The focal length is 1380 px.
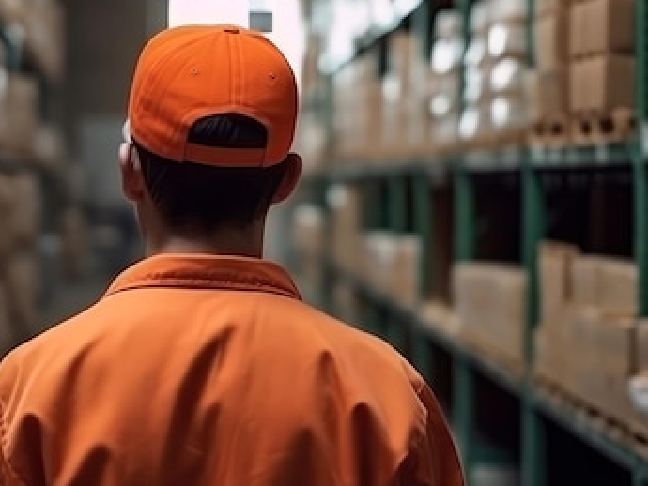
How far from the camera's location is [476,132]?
7.13m

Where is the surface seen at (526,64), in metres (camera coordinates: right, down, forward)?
(0.94, -0.83, 6.51)

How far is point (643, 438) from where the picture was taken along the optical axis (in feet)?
15.3

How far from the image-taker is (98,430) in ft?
6.37

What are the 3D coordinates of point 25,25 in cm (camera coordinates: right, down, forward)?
(-277, -202, 1269)

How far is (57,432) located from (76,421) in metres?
0.03

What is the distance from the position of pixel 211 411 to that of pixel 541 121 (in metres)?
4.10

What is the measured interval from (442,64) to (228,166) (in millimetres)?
6170

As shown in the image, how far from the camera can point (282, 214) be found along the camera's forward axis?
2161cm

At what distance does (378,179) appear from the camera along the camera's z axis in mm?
12250

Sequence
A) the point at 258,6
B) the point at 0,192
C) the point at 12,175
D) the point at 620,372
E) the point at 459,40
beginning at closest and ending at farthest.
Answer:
the point at 620,372 < the point at 459,40 < the point at 0,192 < the point at 12,175 < the point at 258,6

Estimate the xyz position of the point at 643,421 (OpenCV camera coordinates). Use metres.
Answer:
(1.05, 0.59, 4.61)

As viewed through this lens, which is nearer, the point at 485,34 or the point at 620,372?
the point at 620,372

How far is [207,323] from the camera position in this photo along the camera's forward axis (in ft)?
6.65

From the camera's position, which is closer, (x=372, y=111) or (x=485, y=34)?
(x=485, y=34)

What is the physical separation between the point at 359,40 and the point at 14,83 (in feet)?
10.2

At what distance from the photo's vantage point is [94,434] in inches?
76.4

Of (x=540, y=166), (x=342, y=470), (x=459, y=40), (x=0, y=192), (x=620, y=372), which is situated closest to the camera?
(x=342, y=470)

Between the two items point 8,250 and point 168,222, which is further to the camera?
point 8,250

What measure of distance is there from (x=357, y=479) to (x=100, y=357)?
1.35 feet

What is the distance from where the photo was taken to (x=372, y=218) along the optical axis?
12518 mm

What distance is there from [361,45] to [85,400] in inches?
392

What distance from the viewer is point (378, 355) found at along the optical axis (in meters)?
2.10
